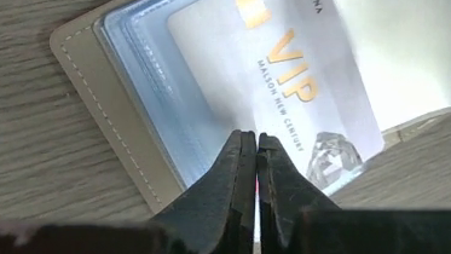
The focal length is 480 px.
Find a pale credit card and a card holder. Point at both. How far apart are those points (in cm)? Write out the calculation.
Pale credit card: pixel (262, 44), depth ≈ 15.8 cm
Card holder: pixel (88, 46), depth ≈ 14.5 cm
Gap in the image plane ≈ 5.3 cm
Depth gap = 15.8 − 14.5 = 1.3 cm
Straight-line distance = √(gap in the image plane² + depth gap²) = √(5.3² + 1.3²) = 5.5 cm
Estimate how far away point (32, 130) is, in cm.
14.3
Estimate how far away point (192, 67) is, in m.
0.152
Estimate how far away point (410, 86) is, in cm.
19.2
